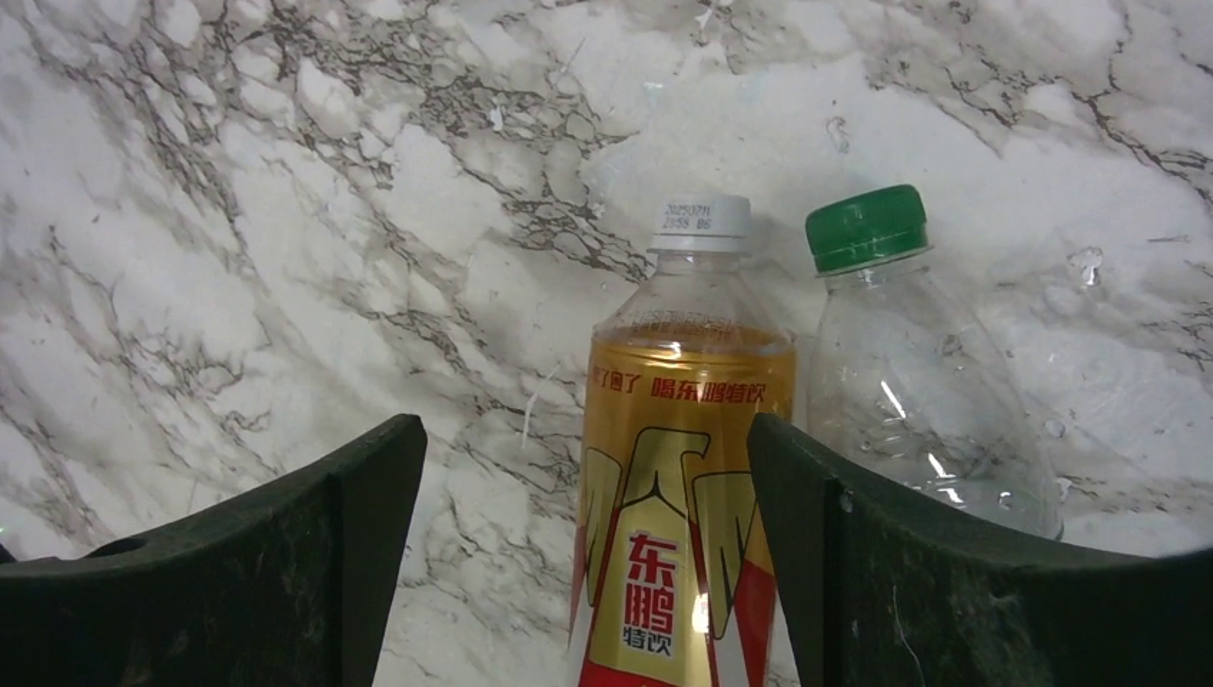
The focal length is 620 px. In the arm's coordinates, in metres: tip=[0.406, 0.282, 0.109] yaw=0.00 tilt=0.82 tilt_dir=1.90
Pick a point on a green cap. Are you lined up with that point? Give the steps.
Green cap: at (866, 229)
Going straight down, the gripper lands at: (621, 399)
Error right in the image ≈ 0.065 m
Error up in the image ≈ 0.047 m
Image right, in the arm's axes = (cos(yaw), sin(yaw)) = (cos(0.00), sin(0.00)) = (1.000, 0.000)
Image up, in the arm's axes = (-sin(yaw), cos(yaw)) = (0.000, 1.000)
Move = error right × image right + error up × image up = 0.065 × (1.000, 0.000) + 0.047 × (0.000, 1.000) = (0.065, 0.047) m
Target = tip + move = (0.406, 0.282) + (0.065, 0.047) = (0.471, 0.329) m
Distance to move = √(0.065² + 0.047²) = 0.080 m
Lined up (within 0.02 m)? 0.080 ≥ 0.02, so no
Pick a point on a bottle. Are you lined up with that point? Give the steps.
Bottle: at (693, 354)
Going straight down, the gripper lands at: (621, 399)
Error right in the image ≈ 0.020 m
Error up in the image ≈ 0.013 m
Image right, in the arm's axes = (cos(yaw), sin(yaw)) = (cos(0.00), sin(0.00)) = (1.000, 0.000)
Image up, in the arm's axes = (-sin(yaw), cos(yaw)) = (0.000, 1.000)
Move = error right × image right + error up × image up = 0.020 × (1.000, 0.000) + 0.013 × (0.000, 1.000) = (0.020, 0.013) m
Target = tip + move = (0.406, 0.282) + (0.020, 0.013) = (0.426, 0.295) m
Distance to move = √(0.020² + 0.013²) = 0.024 m
Lined up (within 0.02 m)? 0.024 ≥ 0.02, so no
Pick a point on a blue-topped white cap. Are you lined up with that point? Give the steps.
Blue-topped white cap: at (705, 218)
Going straight down, the gripper lands at: (621, 399)
Error right in the image ≈ 0.021 m
Error up in the image ≈ 0.051 m
Image right, in the arm's axes = (cos(yaw), sin(yaw)) = (cos(0.00), sin(0.00)) = (1.000, 0.000)
Image up, in the arm's axes = (-sin(yaw), cos(yaw)) = (0.000, 1.000)
Move = error right × image right + error up × image up = 0.021 × (1.000, 0.000) + 0.051 × (0.000, 1.000) = (0.021, 0.051) m
Target = tip + move = (0.406, 0.282) + (0.021, 0.051) = (0.427, 0.333) m
Distance to move = √(0.021² + 0.051²) = 0.055 m
Lined up (within 0.02 m)? 0.055 ≥ 0.02, so no
